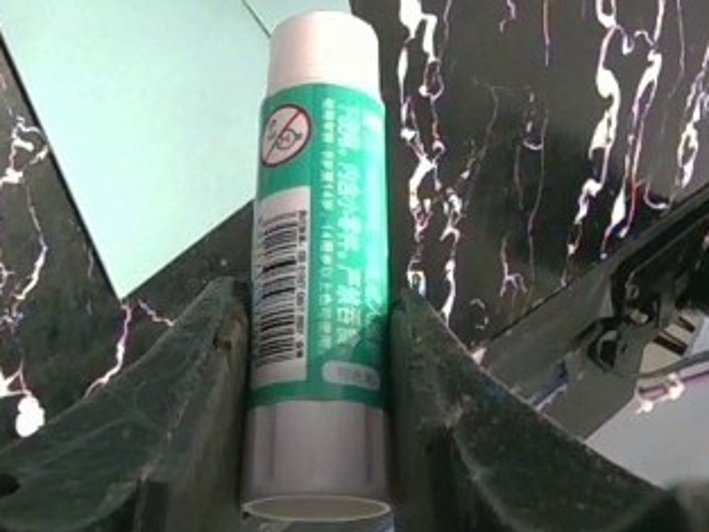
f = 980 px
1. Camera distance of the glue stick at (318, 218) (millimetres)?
The glue stick at (318, 218) sits about 134 millimetres away.
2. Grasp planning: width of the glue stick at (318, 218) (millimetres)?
I'd put it at 19 millimetres.
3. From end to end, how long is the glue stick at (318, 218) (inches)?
I'd say 2.9 inches.
